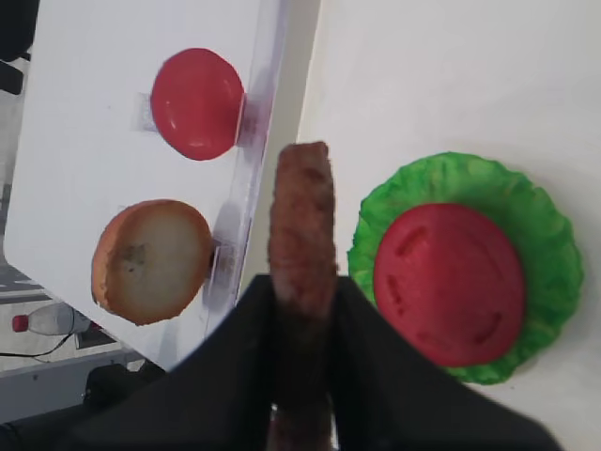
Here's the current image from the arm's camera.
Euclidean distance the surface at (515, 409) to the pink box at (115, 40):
pink box not found
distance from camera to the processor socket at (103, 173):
not in frame
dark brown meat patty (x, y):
(302, 217)
